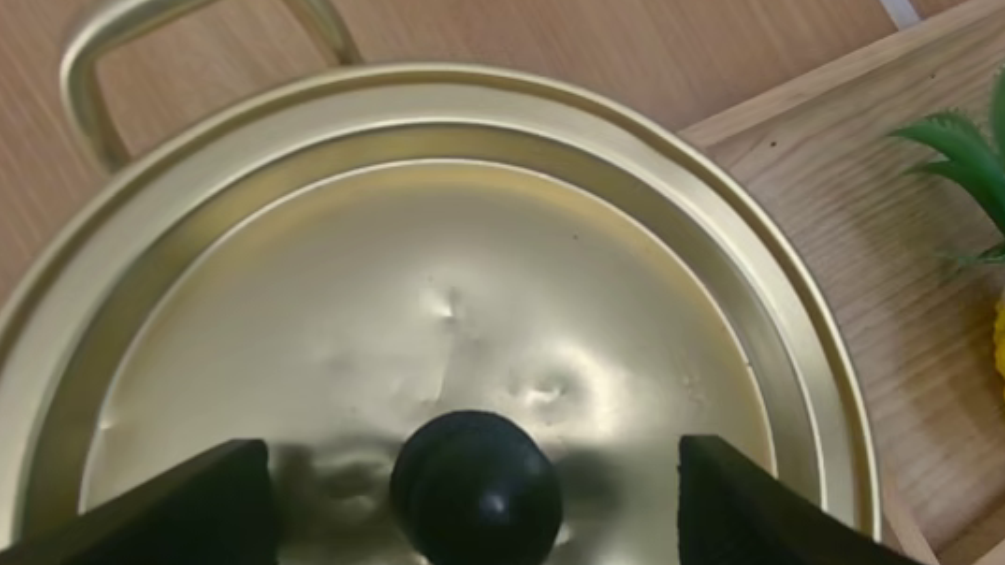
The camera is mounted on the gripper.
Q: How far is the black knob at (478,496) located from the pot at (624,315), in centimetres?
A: Around 6 cm, point to point.
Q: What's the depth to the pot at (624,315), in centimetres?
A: About 15 cm from the camera.
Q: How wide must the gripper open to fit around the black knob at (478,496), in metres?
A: My estimate is 0.03 m.
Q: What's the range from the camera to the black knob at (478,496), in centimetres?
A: About 11 cm from the camera.
